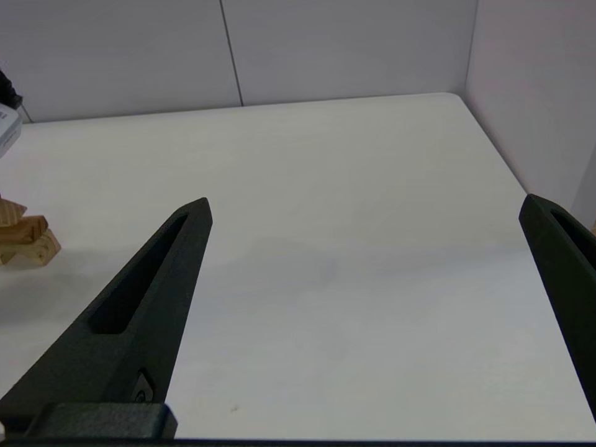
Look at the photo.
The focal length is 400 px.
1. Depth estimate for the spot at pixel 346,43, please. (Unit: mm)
646 mm
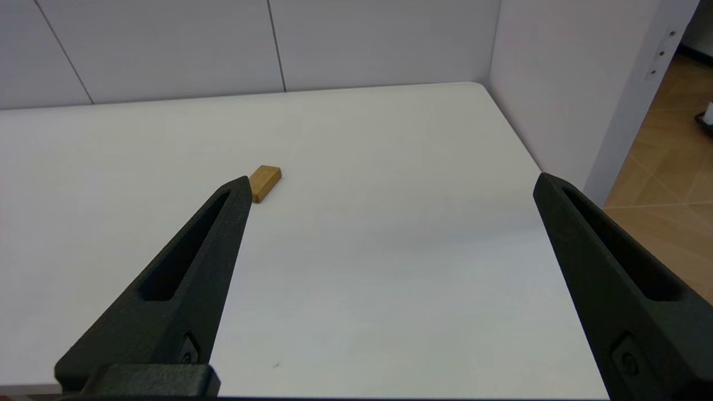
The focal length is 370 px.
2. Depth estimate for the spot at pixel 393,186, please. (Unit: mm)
444 mm
